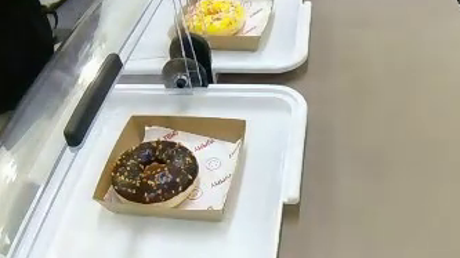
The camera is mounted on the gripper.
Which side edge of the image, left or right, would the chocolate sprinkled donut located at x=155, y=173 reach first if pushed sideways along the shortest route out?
left
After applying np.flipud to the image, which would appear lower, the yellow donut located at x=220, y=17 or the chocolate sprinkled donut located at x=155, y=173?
the yellow donut
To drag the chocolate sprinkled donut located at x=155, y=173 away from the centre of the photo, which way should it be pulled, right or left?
left
